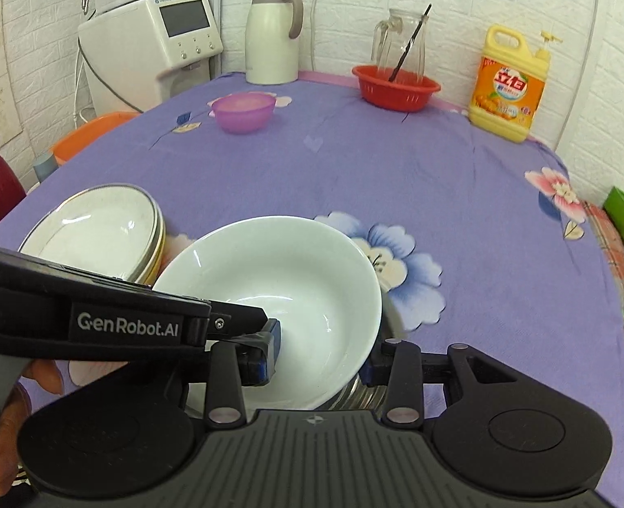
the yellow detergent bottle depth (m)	0.433
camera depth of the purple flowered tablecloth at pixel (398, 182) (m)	0.351
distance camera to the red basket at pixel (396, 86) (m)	0.472
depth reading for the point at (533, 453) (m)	0.036
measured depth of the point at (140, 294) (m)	0.064
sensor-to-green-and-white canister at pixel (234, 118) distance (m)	no green-and-white canister visible
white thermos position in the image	(272, 34)
